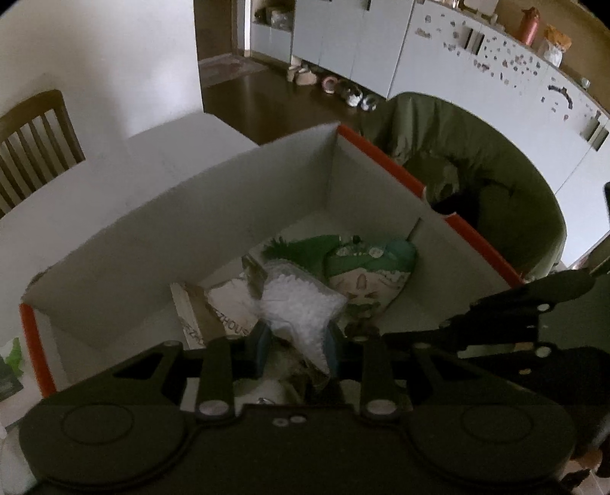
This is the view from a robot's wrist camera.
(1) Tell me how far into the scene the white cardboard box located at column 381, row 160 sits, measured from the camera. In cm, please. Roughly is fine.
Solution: 22
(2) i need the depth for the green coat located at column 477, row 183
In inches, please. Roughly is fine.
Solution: 19
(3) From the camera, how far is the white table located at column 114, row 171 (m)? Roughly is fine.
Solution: 0.33
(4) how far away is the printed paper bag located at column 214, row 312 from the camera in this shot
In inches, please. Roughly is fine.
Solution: 8
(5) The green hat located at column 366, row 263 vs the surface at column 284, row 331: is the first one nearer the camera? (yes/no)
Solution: No
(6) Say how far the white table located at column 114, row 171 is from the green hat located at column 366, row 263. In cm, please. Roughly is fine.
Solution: 35
